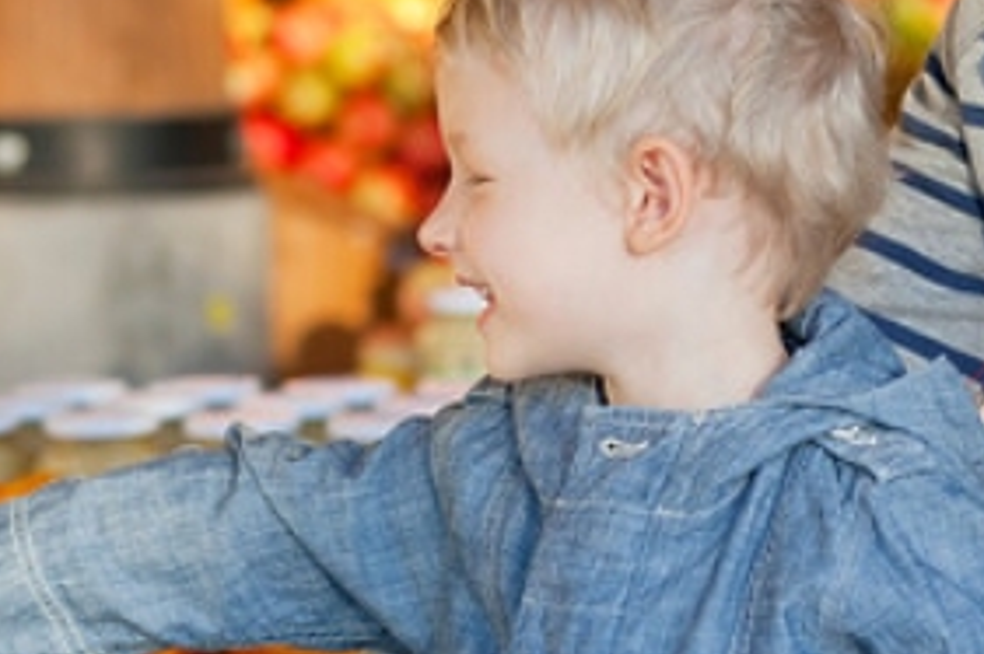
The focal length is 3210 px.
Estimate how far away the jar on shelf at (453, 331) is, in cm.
453.1
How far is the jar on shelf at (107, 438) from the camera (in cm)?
347.9
